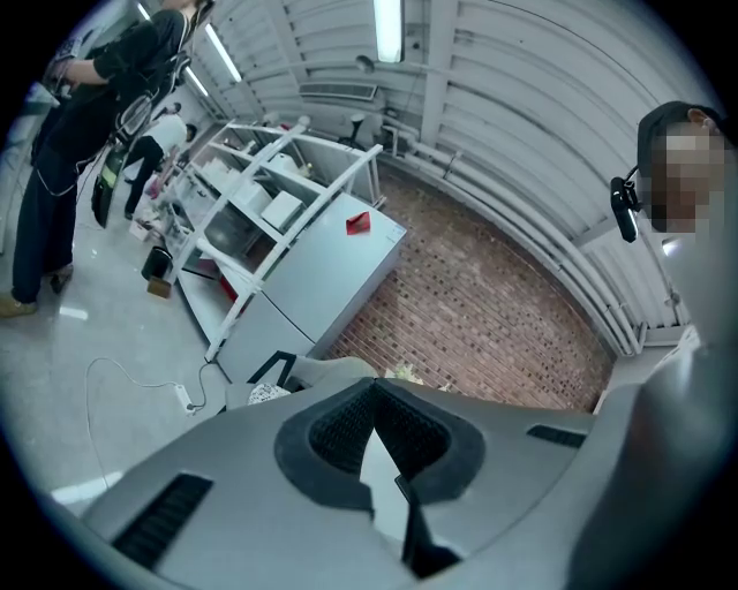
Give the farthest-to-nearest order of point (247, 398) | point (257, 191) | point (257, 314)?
point (257, 191), point (257, 314), point (247, 398)

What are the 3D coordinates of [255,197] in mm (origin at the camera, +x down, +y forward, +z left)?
(-814, 1224, 988)

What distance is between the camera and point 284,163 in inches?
48.58

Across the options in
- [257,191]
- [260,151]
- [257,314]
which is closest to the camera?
[257,314]

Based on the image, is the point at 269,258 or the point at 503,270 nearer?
the point at 269,258

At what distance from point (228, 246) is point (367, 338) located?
5.104ft

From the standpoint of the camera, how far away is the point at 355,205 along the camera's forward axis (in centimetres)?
106.7

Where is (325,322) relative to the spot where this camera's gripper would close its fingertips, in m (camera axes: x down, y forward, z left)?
(0.115, 0.845, 0.261)

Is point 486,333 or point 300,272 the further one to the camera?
point 486,333

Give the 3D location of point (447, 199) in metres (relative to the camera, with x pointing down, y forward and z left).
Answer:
(-1.041, 1.729, -0.867)

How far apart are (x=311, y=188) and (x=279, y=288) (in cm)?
72.8

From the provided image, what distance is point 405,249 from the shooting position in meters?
1.65

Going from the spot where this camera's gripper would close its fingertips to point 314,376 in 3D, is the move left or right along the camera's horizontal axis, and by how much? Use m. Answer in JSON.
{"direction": "left", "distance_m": 0.297}

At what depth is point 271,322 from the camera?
0.98m

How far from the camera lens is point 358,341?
151.8cm

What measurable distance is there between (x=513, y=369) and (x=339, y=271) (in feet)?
5.98

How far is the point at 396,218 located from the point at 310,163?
1148mm

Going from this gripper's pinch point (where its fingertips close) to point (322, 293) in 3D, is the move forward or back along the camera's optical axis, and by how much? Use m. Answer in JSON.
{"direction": "forward", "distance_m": 0.874}

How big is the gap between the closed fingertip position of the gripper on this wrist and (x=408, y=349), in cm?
146.9

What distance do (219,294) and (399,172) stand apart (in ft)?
8.06

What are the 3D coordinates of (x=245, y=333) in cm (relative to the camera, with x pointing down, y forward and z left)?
(27.3, 98.8, 82.9)

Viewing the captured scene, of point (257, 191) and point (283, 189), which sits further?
point (283, 189)

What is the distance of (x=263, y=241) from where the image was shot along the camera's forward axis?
5.971 ft

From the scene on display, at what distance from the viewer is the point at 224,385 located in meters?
0.90

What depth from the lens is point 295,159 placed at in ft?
5.42

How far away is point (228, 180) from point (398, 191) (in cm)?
181.2

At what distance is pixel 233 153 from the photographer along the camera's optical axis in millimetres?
1391
